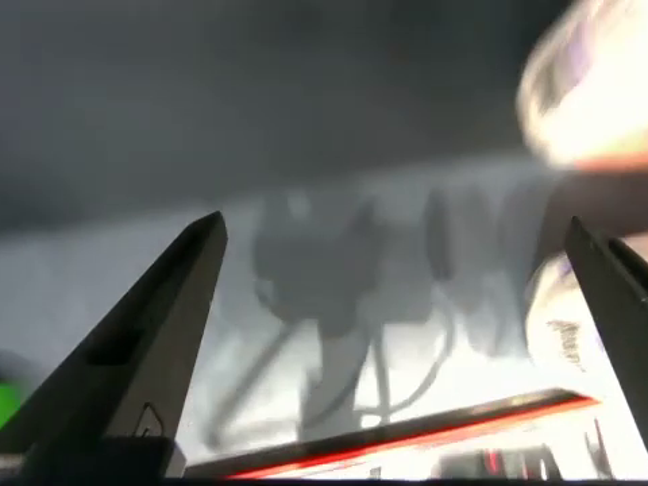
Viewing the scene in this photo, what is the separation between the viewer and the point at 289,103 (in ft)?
0.89

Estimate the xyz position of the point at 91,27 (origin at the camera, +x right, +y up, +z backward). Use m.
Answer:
(-0.140, 0.131, -0.284)

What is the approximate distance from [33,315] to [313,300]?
0.15 meters

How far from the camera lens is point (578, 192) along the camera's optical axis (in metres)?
0.26

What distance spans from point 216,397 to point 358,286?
0.311 ft

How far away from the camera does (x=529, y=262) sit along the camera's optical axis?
0.25 meters

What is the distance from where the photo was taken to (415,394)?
236 mm

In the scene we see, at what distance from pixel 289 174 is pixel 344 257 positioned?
0.192 ft

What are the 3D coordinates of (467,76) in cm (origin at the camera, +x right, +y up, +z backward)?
(9.0, 10.5, -27.2)

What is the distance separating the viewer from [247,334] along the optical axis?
24.5 centimetres

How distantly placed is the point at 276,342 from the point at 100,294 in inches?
3.88

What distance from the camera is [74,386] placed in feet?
0.26

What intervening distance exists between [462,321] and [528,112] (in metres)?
0.13

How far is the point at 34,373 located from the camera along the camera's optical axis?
24.4cm

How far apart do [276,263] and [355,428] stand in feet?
0.32

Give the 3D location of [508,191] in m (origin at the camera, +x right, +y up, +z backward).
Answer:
(0.110, 0.031, -0.257)

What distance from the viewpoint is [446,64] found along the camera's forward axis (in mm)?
274

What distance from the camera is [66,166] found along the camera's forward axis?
0.879 feet
